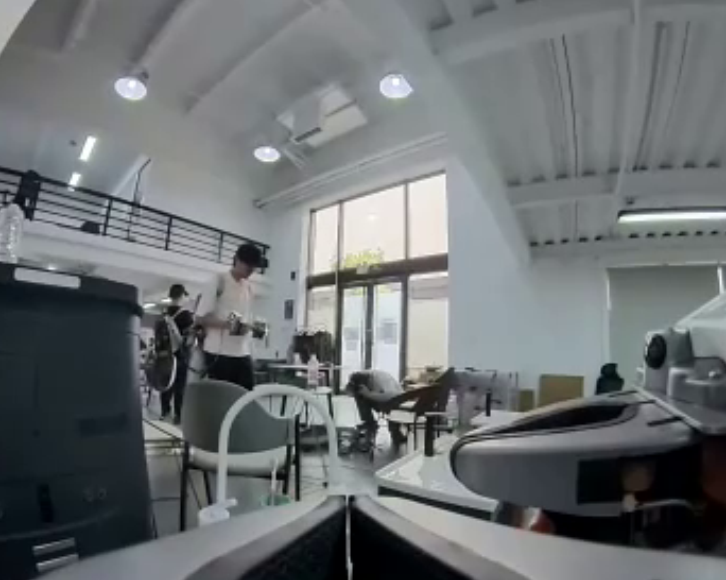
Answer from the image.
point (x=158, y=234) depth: 5.404 m
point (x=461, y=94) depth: 1.781 m
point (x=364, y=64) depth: 4.356 m
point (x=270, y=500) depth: 0.571 m
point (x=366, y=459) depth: 2.699 m
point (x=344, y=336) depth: 6.153 m
